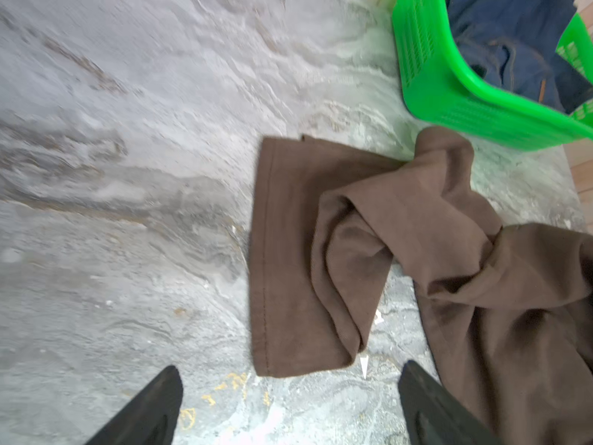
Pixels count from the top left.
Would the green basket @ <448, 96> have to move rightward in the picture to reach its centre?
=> no
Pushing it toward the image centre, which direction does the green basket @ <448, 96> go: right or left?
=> left
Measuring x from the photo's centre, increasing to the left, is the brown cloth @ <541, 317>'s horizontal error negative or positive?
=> negative
